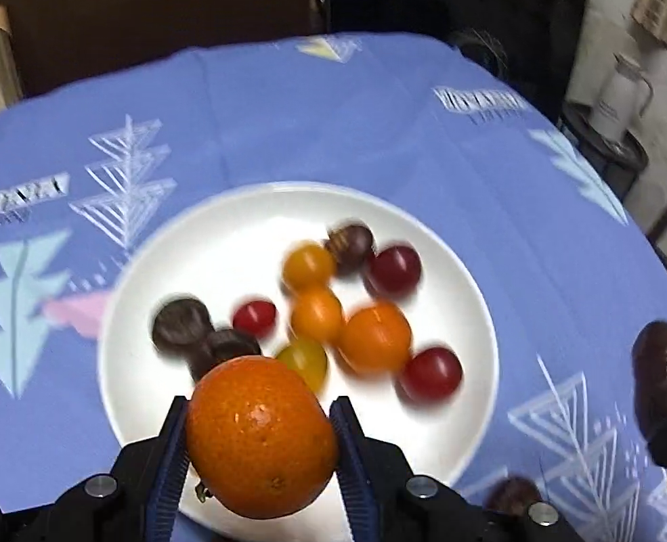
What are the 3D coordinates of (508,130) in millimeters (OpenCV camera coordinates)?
(222, -175, 466)

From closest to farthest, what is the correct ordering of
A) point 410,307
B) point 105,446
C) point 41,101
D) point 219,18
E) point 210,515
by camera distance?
point 210,515 → point 105,446 → point 410,307 → point 41,101 → point 219,18

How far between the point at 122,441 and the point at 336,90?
1.493 ft

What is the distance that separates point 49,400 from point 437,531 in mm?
276

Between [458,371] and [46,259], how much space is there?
0.339 metres

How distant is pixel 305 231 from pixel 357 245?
0.172ft

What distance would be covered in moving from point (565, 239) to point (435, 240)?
6.64 inches

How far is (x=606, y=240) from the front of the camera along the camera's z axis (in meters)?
0.374

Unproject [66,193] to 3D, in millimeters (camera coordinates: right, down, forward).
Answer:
(-265, -85, 355)

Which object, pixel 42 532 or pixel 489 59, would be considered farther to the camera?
pixel 489 59

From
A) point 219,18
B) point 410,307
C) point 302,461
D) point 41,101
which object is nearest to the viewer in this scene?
point 302,461

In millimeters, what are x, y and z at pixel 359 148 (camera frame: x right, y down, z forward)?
(29, -126, 419)

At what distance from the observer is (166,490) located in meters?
0.076

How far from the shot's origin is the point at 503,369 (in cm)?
28.4

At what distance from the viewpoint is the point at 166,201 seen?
1.165ft

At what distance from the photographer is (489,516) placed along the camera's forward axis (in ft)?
0.238

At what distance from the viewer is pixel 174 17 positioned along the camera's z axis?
0.892 meters

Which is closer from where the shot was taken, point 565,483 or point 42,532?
point 42,532

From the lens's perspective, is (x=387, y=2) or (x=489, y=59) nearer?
(x=387, y=2)

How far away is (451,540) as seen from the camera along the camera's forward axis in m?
0.061

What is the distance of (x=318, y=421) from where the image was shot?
0.324 ft

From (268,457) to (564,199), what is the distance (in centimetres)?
43.1

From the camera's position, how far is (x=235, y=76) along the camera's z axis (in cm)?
49.9
